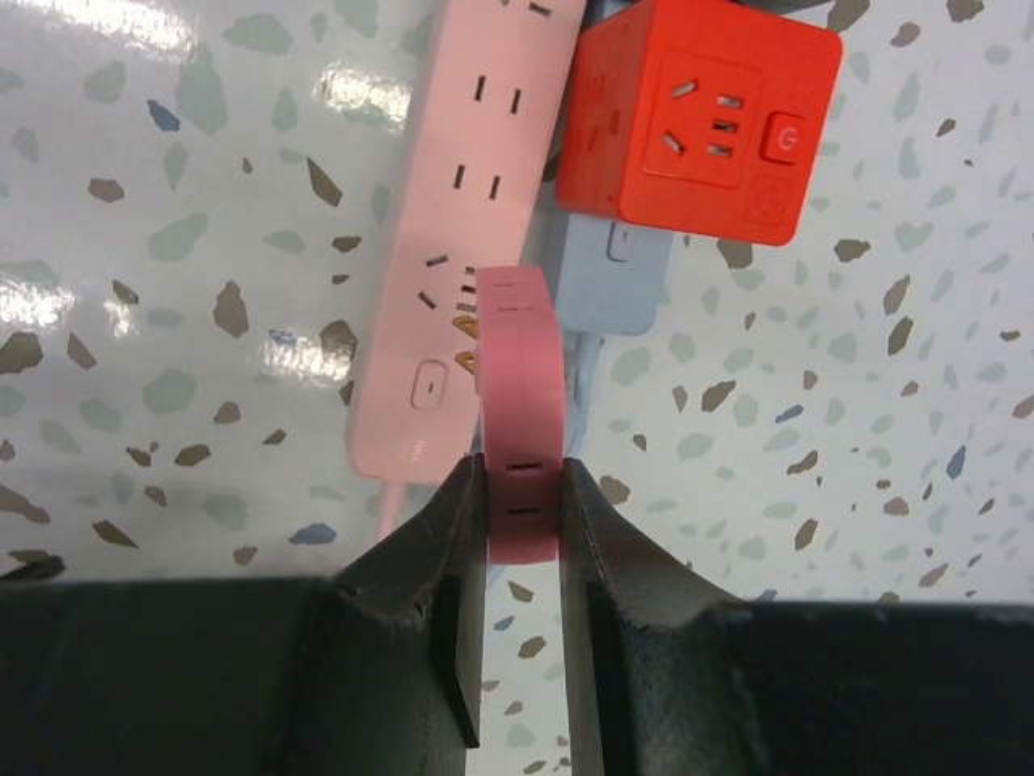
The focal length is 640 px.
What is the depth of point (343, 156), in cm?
23.0
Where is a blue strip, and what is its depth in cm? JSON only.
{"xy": [614, 275], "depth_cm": 24.4}
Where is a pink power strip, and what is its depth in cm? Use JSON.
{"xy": [461, 243], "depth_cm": 21.5}
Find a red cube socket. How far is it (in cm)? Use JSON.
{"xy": [703, 105], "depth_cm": 16.9}
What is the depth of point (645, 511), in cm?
32.5
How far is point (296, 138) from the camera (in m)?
0.22
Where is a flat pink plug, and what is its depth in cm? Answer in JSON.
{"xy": [521, 388], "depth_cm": 12.4}
